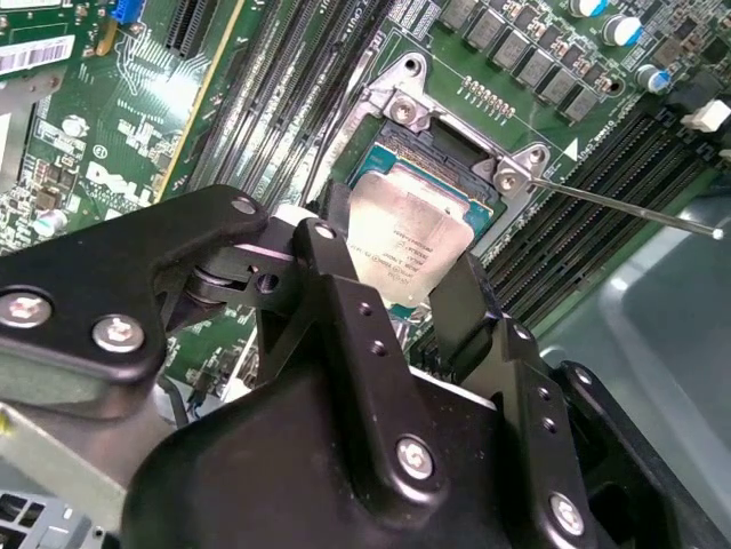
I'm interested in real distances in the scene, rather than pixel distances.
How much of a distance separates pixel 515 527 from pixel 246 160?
14.4 centimetres

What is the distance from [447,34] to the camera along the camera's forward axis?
5.74 inches

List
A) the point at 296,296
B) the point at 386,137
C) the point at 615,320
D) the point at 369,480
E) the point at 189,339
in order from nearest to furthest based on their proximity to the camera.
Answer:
1. the point at 369,480
2. the point at 296,296
3. the point at 386,137
4. the point at 615,320
5. the point at 189,339

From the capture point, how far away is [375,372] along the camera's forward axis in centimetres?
7.5

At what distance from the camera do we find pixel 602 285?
19.4 cm

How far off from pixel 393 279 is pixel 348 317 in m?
0.078

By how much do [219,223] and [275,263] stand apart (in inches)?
0.62

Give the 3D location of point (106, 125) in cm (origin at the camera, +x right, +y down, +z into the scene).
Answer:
(-9.5, -5.4, 16.5)

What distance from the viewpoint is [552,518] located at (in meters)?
0.066

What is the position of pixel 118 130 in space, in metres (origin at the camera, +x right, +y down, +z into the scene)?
(-0.091, -0.052, 0.166)

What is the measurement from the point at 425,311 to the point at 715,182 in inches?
4.80

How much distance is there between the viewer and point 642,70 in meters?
0.149

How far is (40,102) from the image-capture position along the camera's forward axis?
0.161 m

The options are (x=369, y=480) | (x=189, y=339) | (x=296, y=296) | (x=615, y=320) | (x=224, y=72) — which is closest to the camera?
(x=369, y=480)

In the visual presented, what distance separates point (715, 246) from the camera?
0.163 metres

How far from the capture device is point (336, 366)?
0.078m

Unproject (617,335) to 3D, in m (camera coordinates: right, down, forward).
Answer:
(0.101, 0.026, 0.179)

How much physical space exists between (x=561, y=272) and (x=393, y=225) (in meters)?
0.086

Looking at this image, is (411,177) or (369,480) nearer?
(369,480)

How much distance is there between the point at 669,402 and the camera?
0.488 feet

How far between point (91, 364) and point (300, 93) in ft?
0.402

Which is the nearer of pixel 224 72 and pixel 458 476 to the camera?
pixel 458 476

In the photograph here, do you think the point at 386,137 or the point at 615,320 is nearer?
the point at 386,137
